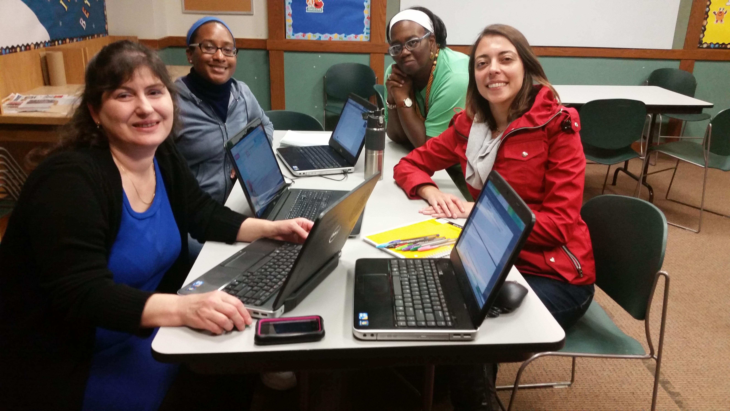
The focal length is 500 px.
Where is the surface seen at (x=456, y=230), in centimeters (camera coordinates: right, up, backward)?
(28, -8, -152)

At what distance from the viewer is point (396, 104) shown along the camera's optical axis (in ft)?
7.73

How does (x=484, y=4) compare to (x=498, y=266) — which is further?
(x=484, y=4)

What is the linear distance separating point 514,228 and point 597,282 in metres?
0.86

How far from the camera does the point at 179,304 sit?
3.38ft

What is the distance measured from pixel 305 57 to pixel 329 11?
0.47 metres

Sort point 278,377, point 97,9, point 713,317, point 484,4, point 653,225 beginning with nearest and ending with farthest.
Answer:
point 653,225 < point 278,377 < point 713,317 < point 97,9 < point 484,4

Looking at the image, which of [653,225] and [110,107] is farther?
[653,225]

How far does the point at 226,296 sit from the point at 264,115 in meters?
1.60

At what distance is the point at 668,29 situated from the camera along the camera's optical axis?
4.70 meters

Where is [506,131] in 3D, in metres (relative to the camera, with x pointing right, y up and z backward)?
(0.45, 0.24, -1.61)

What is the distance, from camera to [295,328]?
100cm

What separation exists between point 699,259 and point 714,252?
17cm

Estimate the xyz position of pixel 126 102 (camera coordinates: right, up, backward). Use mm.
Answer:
(-582, 252, -1225)

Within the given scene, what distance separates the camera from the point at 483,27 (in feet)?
15.1

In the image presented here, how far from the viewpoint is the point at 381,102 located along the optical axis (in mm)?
3562

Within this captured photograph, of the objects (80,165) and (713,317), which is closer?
(80,165)

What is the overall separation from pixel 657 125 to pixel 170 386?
15.8 feet

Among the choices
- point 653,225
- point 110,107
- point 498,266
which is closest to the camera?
point 498,266

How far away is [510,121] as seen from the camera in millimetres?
1695

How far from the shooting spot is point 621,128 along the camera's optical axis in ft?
10.7

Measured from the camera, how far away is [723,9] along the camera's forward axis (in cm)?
459

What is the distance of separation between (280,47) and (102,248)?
3.88 metres
